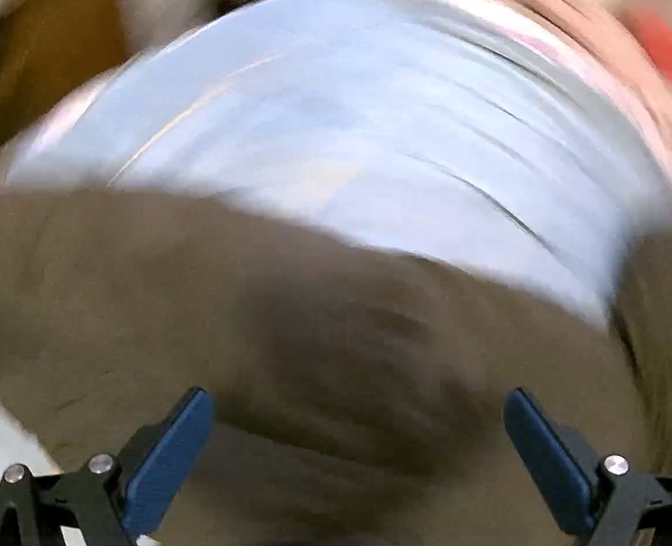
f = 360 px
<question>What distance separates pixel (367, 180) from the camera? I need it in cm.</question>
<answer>About 26.8 centimetres</answer>
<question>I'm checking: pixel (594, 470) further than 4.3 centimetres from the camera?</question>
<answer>Yes</answer>
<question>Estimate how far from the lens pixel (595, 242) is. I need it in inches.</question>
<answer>About 11.5 inches</answer>
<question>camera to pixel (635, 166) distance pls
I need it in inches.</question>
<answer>About 15.2 inches</answer>
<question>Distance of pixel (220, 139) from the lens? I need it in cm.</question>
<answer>About 26.5 centimetres</answer>
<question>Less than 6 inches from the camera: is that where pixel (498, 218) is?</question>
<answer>No</answer>
